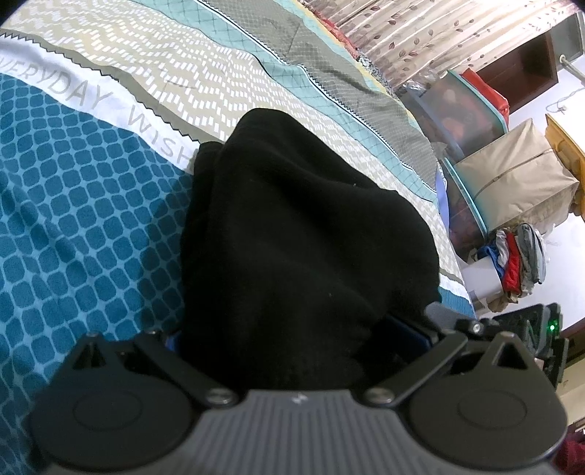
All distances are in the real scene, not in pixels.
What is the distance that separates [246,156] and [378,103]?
673 millimetres

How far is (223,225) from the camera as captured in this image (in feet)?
0.37

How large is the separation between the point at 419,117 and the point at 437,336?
1334 millimetres

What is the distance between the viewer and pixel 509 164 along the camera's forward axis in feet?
2.45

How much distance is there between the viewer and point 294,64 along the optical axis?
45.5cm

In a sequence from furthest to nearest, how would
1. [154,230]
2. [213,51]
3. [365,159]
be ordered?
[365,159] → [213,51] → [154,230]

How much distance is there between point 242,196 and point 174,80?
176mm

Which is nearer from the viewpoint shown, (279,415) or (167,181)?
(279,415)

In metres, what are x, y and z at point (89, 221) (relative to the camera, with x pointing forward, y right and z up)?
(0.100, -0.100, 0.013)

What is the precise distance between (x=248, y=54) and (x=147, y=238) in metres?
0.38

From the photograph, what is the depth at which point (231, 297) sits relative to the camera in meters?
0.10

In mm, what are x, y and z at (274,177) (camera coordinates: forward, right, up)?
(129, -12, 35)

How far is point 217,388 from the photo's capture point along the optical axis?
2.43 inches

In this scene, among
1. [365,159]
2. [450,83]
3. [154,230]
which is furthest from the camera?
[450,83]

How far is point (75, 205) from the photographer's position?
0.10 meters

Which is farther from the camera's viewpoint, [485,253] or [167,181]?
[485,253]

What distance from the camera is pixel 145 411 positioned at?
4.8cm

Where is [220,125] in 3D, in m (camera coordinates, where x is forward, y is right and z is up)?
(0.227, -0.074, 0.115)

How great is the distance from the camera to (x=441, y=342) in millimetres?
82

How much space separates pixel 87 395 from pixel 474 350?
0.12m

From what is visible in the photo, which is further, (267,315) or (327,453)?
(267,315)

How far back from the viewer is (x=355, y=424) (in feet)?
0.16

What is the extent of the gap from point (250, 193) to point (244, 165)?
17 millimetres
